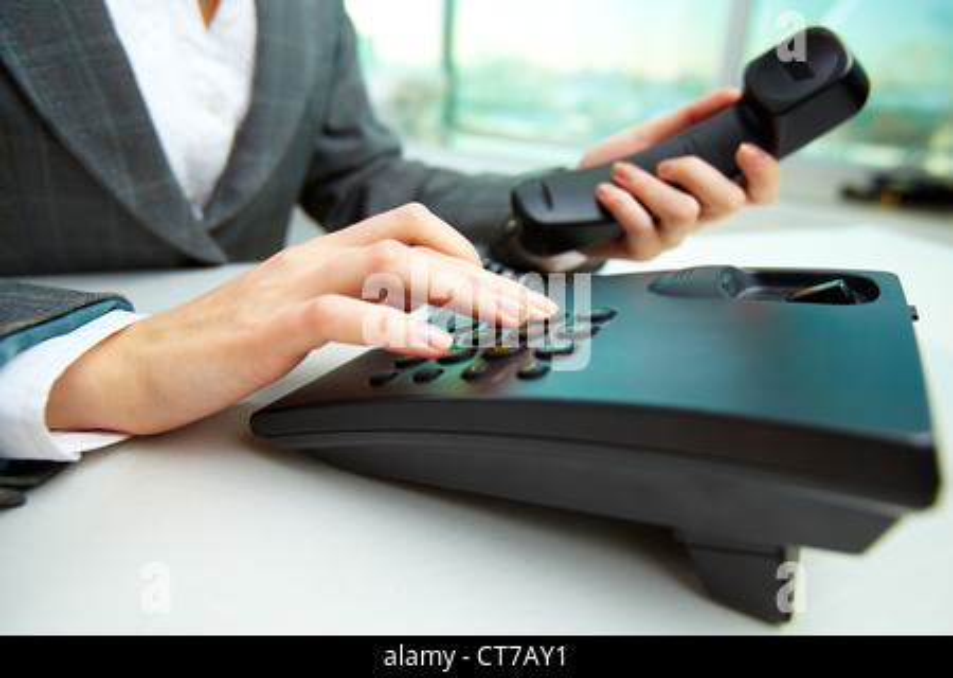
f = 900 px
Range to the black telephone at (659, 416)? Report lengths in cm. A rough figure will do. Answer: The depth is 22 centimeters.
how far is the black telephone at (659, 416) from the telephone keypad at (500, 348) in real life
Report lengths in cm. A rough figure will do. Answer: I get 7 centimeters.
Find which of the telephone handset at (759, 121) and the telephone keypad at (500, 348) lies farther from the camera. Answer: That would be the telephone handset.
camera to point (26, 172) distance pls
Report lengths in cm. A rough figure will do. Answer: About 44 centimeters from the camera.
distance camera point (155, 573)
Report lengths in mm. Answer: It's 242 millimeters away.
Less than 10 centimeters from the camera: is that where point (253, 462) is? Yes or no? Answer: No
